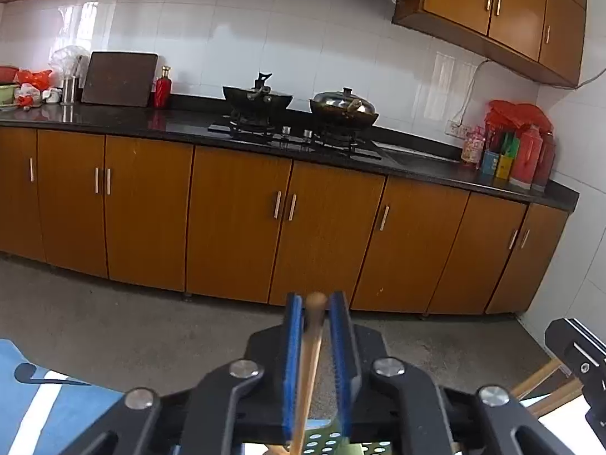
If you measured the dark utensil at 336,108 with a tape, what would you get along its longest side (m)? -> 0.26
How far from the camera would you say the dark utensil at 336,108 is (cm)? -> 139
